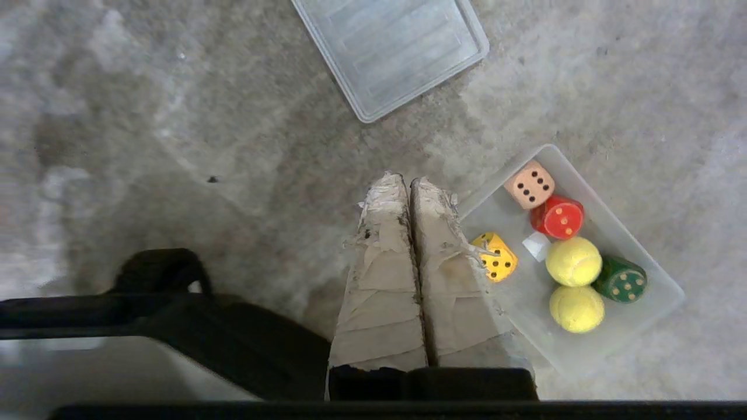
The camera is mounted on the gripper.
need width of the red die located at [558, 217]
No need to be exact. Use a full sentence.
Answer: The red die located at [558, 217] has a width of 6 cm.
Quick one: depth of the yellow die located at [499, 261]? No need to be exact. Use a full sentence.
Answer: Judging by eye, the yellow die located at [499, 261] is 47 cm from the camera.
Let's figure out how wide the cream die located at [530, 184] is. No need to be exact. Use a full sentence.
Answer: To fit around the cream die located at [530, 184], the fingers should spread 5 cm.
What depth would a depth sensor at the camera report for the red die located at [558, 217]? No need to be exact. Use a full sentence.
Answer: Along the camera's viewing axis, the red die located at [558, 217] is 45 cm out.
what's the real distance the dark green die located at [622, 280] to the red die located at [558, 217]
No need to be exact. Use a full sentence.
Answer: The red die located at [558, 217] lies at a distance from the dark green die located at [622, 280] of about 12 cm.
